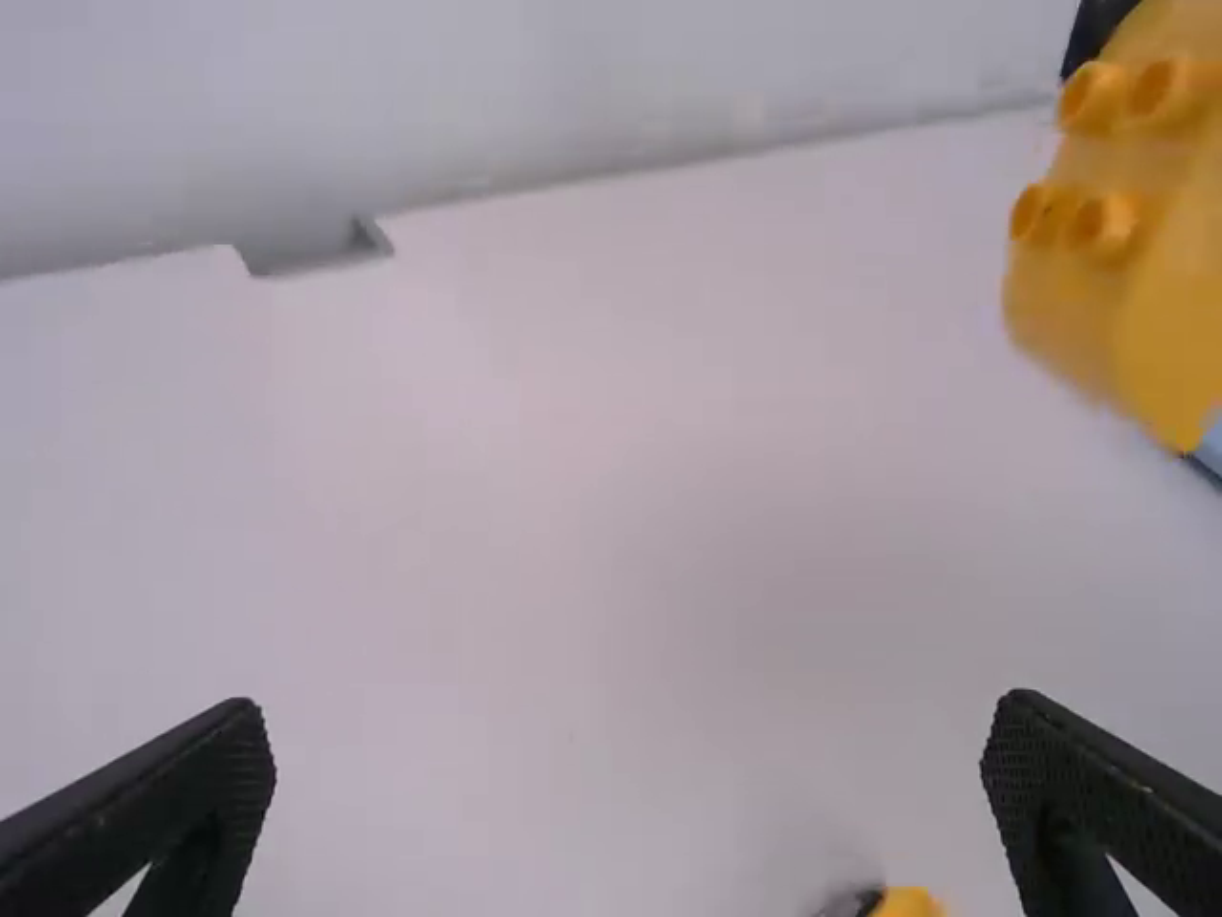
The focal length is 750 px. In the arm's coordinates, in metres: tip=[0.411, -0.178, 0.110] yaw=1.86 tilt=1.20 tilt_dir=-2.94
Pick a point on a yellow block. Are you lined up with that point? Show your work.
Yellow block: at (1125, 228)
Where the gripper would land if lowered vertically: below the picture
Offset right in the picture: about 0.054 m
Offset up in the picture: about 0.050 m
Picture right, in the arm's axes = (cos(yaw), sin(yaw)) = (cos(1.86), sin(1.86)) = (-0.285, 0.958)
Picture up, in the arm's axes = (-sin(yaw), cos(yaw)) = (-0.958, -0.285)
Move = offset right * picture right + offset up * picture up = 0.054 * (-0.285, 0.958) + 0.050 * (-0.958, -0.285) = (-0.063, 0.037) m
Target = tip + move = (0.411, -0.178) + (-0.063, 0.037) = (0.348, -0.141) m
Distance to move = sqrt((-0.063)^2 + 0.037^2) = 0.073 m
Lined up (within 0.02 m)? 0.073 >= 0.02, so no
